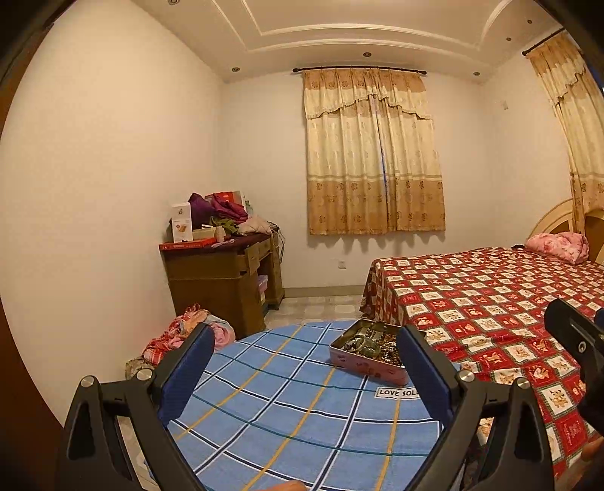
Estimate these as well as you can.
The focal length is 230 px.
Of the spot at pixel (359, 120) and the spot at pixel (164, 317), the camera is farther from the spot at pixel (359, 120).
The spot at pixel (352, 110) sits 207 cm from the camera.
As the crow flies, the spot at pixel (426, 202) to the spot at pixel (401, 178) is 37 cm.
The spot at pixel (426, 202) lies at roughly 216 cm from the camera.
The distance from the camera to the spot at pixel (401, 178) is 213 cm.
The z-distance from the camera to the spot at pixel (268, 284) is 222 cm.
